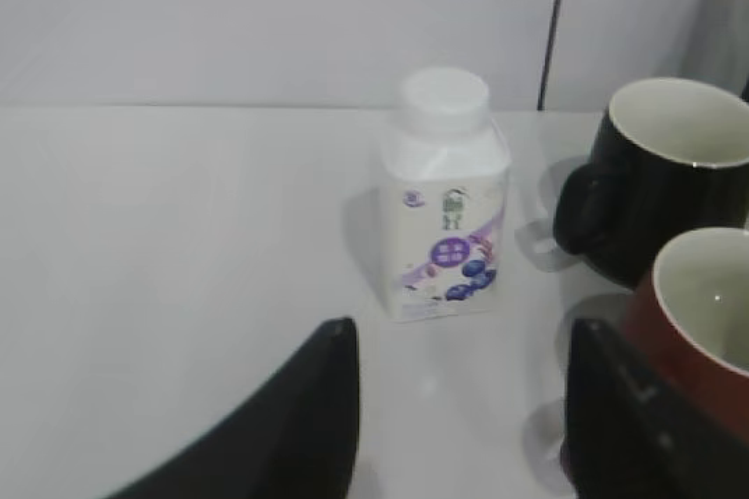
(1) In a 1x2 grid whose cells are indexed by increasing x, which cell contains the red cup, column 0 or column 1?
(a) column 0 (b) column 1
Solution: (b)
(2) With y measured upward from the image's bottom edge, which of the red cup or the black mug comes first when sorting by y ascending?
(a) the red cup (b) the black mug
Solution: (a)
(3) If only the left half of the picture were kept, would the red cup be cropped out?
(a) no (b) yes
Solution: (b)
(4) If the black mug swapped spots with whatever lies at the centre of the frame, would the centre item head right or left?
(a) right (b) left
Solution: (a)
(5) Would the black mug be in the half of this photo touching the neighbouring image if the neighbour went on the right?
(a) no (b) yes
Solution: (b)
